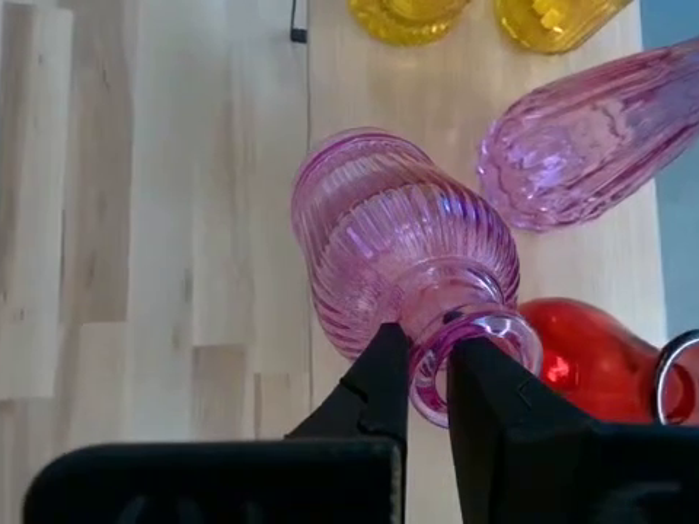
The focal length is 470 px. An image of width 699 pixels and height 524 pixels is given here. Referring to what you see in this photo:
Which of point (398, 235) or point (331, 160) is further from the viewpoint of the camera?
point (331, 160)

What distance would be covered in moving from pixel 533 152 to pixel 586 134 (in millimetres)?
27

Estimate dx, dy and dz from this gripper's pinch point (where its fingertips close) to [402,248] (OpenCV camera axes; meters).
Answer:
(-0.004, -0.022, 0.006)

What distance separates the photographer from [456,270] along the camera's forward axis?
4.34 inches

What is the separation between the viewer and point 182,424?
0.341m

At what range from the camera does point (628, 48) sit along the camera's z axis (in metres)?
0.262

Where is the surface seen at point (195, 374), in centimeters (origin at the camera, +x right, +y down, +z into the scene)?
(-11.0, 8.1, 34.6)

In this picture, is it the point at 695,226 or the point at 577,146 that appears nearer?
the point at 577,146

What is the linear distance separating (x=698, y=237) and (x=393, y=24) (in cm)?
163.0

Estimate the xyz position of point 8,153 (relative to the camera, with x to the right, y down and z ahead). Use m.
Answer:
(-0.238, -0.076, 0.341)

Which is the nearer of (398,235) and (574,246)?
(398,235)

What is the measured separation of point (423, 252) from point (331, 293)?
27mm

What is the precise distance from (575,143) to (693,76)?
0.164ft

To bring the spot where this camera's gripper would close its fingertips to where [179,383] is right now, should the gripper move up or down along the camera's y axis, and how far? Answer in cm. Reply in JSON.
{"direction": "down", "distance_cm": 6.8}

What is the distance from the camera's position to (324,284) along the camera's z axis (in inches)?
4.94

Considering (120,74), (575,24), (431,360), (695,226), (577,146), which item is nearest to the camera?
(431,360)

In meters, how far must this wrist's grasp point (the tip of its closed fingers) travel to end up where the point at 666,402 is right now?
0.092

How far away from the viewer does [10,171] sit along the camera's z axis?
0.340m

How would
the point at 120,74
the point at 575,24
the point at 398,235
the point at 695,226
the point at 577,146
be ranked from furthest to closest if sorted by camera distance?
the point at 695,226, the point at 120,74, the point at 575,24, the point at 577,146, the point at 398,235

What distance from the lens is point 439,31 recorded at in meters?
0.234

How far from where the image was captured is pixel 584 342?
184 mm

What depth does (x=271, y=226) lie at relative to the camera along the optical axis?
36.7cm

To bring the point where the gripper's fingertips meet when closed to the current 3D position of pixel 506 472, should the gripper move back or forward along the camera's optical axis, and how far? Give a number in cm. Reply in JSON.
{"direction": "back", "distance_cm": 5.3}

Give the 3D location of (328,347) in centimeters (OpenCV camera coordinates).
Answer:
(-0.9, 3.9, 22.0)

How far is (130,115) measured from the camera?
0.358 meters

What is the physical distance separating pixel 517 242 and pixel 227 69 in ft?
0.876

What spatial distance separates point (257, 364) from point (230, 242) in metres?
0.093
